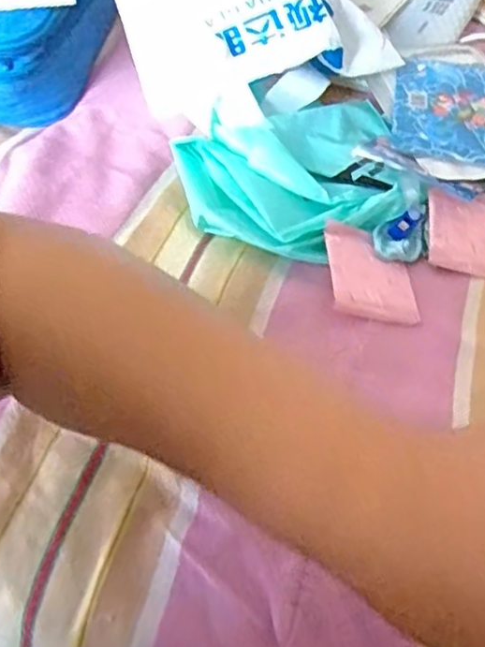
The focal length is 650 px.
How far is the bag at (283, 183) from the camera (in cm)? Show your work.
Endpoints: (192, 222), (418, 180)
True span ≈ 16.1 cm
Span in the image = √((418 - 192)² + (222 - 180)²) = 230 px
Depth = focal length × true span / span in the image = 650 × 16.1 / 230 = 45.5 cm
